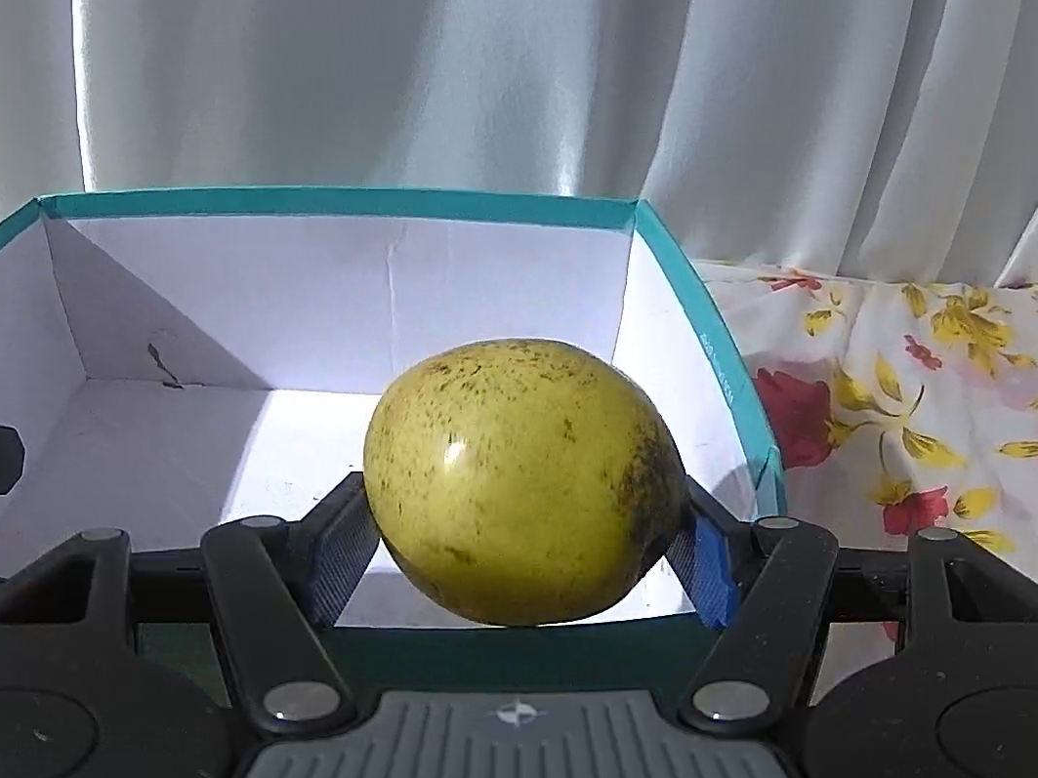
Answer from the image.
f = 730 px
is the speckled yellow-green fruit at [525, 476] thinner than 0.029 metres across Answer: no
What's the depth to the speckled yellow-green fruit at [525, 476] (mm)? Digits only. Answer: 107
